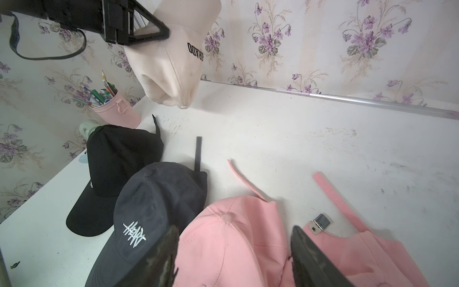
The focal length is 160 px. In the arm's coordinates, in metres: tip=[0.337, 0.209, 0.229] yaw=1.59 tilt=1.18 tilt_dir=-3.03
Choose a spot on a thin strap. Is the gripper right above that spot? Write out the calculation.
Thin strap: pixel (361, 226)
Spot straight below the gripper: (257, 264)
Error right in the image ≈ 0.167 m
Error up in the image ≈ 0.051 m
Image right, in the arm's axes = (cos(yaw), sin(yaw)) = (cos(1.59), sin(1.59)) = (-0.019, 1.000)
Image up, in the arm's axes = (-sin(yaw), cos(yaw)) = (-1.000, -0.019)
Move = error right · image right + error up · image up = 0.167 · (-0.019, 1.000) + 0.051 · (-1.000, -0.019) = (-0.054, 0.166) m
Goal = tip + move = (0.337, 0.209) + (-0.054, 0.166) = (0.283, 0.375) m
Length of the move = √((-0.054)² + 0.166²) = 0.175 m
Lined up (within 0.02 m)? 0.175 ≥ 0.02, so no
